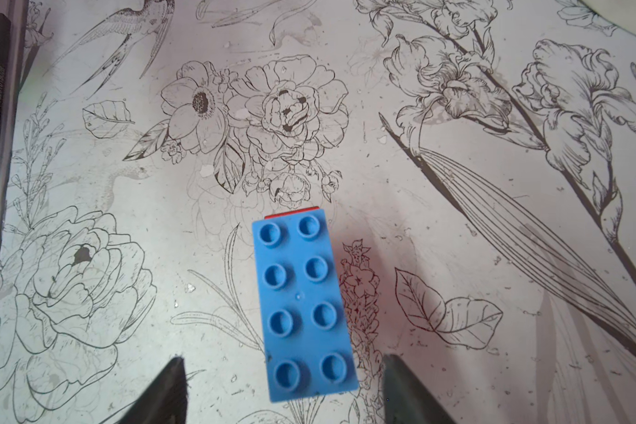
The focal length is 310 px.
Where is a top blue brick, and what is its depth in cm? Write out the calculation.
Position in the image: (310, 363)
Edge pixels: (261, 310), (341, 298)
Size in pixels = √((341 - 261)² + (310 - 298)²) = 81 px
True size ≈ 3.1 cm
Distance = focal length × true size / size in pixels = 310 × 3.1 / 81 = 11.9 cm
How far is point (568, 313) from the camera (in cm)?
18.8
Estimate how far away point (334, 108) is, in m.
0.262
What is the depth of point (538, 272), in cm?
19.8
